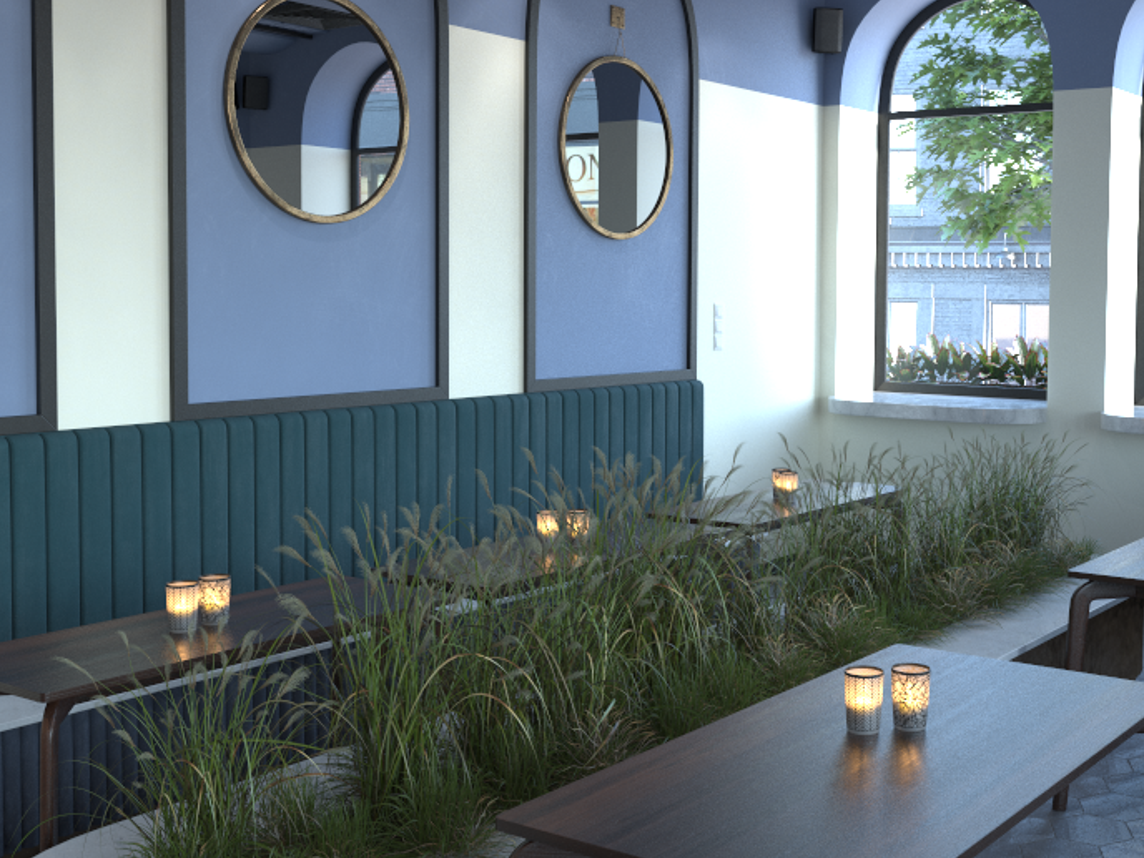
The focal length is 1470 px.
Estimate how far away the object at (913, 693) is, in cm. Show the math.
Endpoints: (911, 663), (911, 731)
Physical span: about 13.6 cm
Apparent span = 731 - 663 = 68 px
Depth = focal length * physical span / apparent span = 1470 * 13.6 / 68 = 294.0 cm
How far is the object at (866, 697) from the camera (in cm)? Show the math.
Endpoints: (863, 666), (863, 736)
Physical span: about 13.7 cm
Apparent span = 736 - 666 = 70 px
Depth = focal length * physical span / apparent span = 1470 * 13.7 / 70 = 287.7 cm
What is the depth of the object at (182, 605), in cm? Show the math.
Endpoints: (183, 580), (183, 635)
Physical span: about 13.6 cm
Apparent span = 635 - 580 = 55 px
Depth = focal length * physical span / apparent span = 1470 * 13.6 / 55 = 363.5 cm
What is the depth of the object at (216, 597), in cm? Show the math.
Endpoints: (215, 574), (215, 628)
Physical span: about 13.8 cm
Apparent span = 628 - 574 = 54 px
Depth = focal length * physical span / apparent span = 1470 * 13.8 / 54 = 375.7 cm
